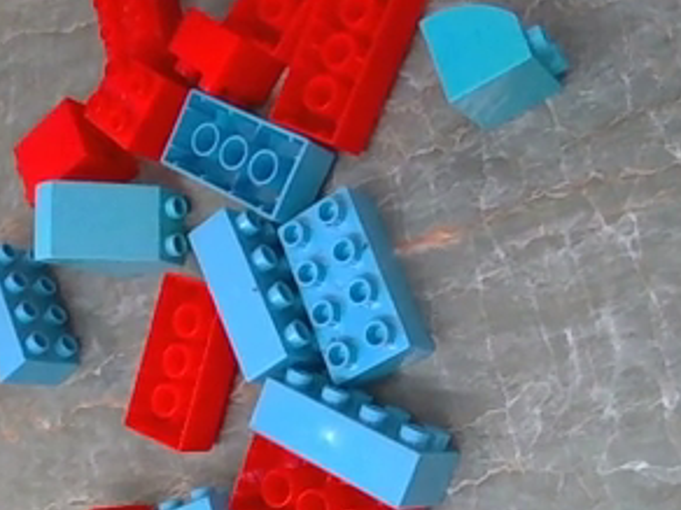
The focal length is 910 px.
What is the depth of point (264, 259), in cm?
32.3
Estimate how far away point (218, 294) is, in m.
0.33
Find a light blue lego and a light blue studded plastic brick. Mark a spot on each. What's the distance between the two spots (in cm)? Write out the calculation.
Light blue lego: at (12, 289), depth ≈ 40.0 cm
Light blue studded plastic brick: at (234, 152), depth ≈ 34.9 cm
Offset in the image plane ≈ 11.3 cm
Depth offset = 40.0 − 34.9 = 5.1 cm
Straight-line distance = √(offset in the image plane² + depth offset²) = √(11.3² + 5.1²) = 12.4 cm
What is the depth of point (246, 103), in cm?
35.7
